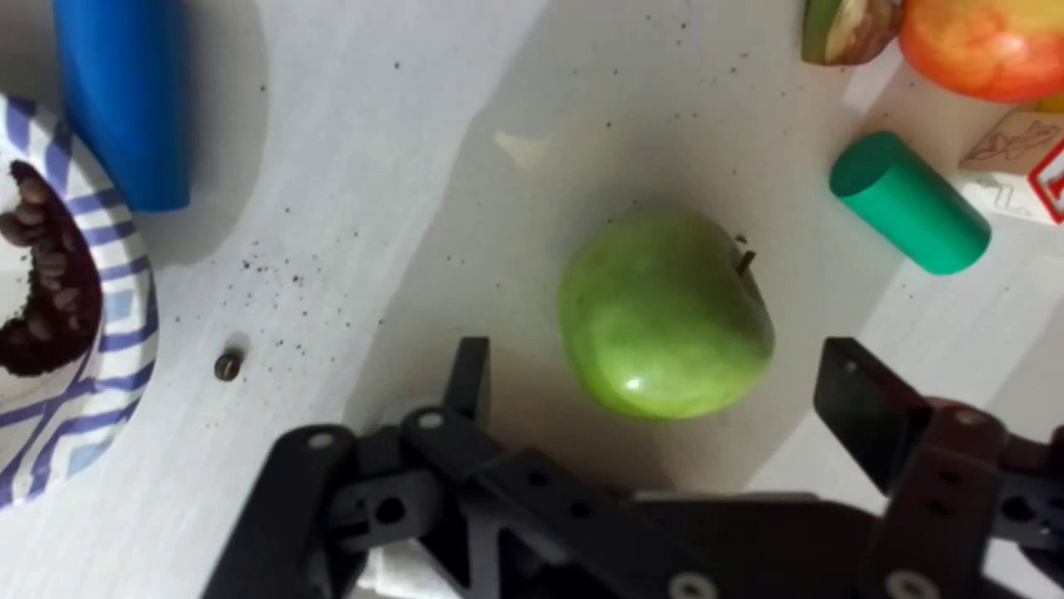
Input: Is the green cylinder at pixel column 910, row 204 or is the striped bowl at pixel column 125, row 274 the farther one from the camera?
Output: The green cylinder
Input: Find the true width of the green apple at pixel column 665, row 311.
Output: 6.9 centimetres
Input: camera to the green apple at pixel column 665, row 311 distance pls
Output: 19.0 centimetres
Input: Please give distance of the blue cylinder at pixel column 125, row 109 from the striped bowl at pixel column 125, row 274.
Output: 4.5 centimetres
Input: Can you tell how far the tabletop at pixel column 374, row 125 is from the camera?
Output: 20.1 centimetres
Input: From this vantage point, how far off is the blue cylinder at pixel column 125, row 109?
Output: 16.4 centimetres
